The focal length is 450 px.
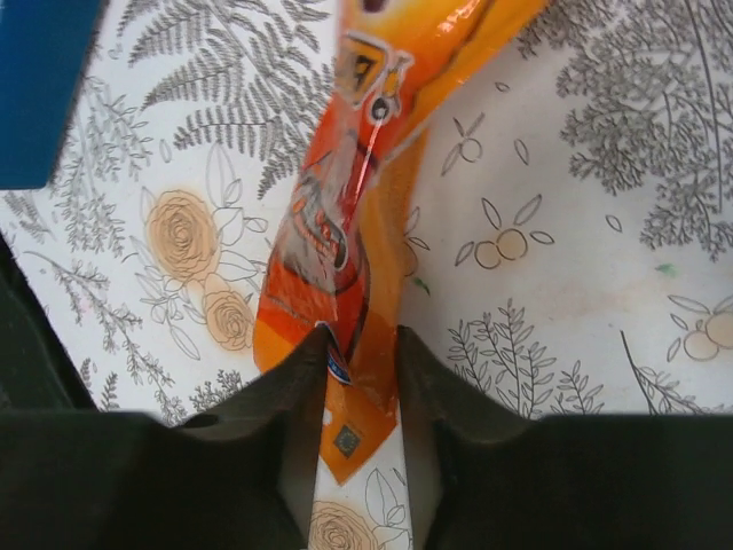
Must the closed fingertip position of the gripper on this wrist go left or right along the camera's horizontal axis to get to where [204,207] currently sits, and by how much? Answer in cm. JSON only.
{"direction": "left", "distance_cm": 6.5}

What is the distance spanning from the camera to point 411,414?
0.097 metres

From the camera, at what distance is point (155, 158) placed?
0.188m

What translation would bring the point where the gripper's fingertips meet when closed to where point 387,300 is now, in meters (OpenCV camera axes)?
(0.007, -0.013, -0.019)

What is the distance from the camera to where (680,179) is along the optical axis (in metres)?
0.118

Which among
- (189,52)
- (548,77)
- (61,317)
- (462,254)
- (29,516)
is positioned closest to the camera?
(29,516)

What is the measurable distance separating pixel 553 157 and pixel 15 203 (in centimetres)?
26.0

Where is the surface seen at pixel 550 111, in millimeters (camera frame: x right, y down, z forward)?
(52, -48, 126)

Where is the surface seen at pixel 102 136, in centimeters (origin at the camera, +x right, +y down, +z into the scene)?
(-11.7, -6.4, 19.8)

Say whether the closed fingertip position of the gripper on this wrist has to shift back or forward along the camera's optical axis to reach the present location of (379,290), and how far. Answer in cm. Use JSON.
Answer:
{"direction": "back", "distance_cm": 2.2}

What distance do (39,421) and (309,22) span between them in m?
0.150

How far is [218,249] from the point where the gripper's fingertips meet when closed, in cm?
7.7

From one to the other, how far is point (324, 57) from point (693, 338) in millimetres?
141

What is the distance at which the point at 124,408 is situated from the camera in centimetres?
23.3

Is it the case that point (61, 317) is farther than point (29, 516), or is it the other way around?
point (61, 317)

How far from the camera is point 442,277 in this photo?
0.149 meters

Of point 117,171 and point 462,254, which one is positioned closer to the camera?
point 462,254

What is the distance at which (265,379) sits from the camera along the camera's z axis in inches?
3.85

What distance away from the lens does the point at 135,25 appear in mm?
178

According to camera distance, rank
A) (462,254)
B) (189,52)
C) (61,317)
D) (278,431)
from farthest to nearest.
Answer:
(61,317) → (189,52) → (462,254) → (278,431)

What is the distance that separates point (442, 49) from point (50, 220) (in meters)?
0.217

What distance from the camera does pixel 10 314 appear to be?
0.264 m

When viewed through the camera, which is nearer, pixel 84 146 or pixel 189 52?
pixel 189 52

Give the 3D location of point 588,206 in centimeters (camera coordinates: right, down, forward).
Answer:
(6.3, -2.1, 12.8)

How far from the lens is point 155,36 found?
0.574ft

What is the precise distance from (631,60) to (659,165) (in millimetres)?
28
